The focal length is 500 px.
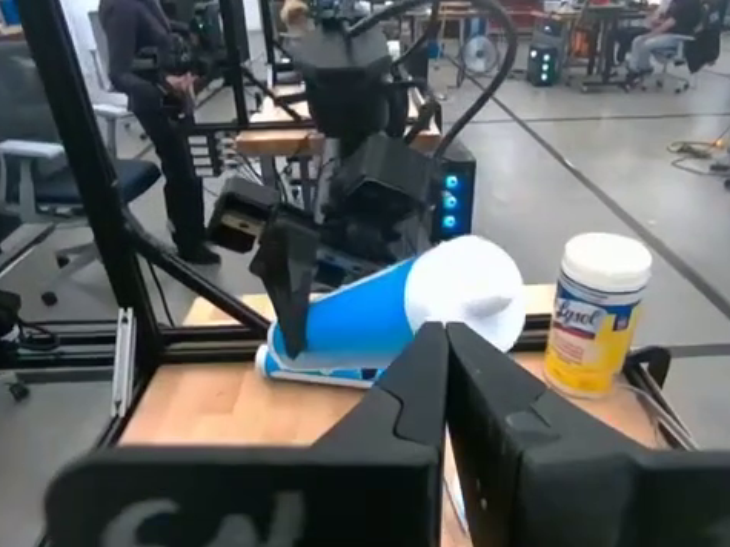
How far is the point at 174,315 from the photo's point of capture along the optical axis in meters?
0.92

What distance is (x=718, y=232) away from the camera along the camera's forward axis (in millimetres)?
2904

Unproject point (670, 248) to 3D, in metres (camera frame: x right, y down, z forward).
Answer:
(1.748, -0.145, 2.769)

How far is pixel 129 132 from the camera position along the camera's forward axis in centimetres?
272.1

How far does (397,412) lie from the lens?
67 mm

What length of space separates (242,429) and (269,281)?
1.374ft

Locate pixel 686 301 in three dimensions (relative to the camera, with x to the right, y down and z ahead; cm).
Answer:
(154.2, 13.7, 232.1)

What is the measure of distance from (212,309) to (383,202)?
65.6cm

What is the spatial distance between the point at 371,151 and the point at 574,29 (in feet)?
20.97

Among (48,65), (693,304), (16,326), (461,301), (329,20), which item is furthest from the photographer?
(693,304)

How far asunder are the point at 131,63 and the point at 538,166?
3.04 m

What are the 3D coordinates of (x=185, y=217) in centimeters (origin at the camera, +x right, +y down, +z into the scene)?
(-88.5, -27.7, 250.8)

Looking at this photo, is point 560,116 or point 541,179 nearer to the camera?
point 541,179

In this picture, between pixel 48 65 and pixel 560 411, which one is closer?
pixel 560 411

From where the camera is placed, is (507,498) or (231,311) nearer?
(507,498)

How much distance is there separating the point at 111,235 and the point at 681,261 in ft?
9.36

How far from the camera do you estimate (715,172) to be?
12.191ft

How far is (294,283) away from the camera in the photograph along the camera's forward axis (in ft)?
1.01

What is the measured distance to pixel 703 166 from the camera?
3.85m

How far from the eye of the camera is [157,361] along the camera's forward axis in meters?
0.80

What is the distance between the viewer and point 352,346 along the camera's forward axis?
0.26m

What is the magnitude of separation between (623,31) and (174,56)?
205.92 inches

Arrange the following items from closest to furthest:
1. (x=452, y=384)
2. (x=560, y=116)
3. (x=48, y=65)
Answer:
(x=452, y=384) < (x=48, y=65) < (x=560, y=116)
